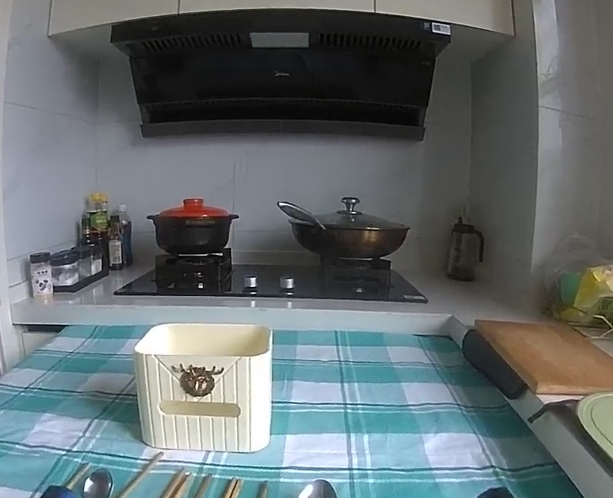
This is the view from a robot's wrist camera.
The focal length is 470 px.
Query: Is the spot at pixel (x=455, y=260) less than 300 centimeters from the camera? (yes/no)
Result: yes
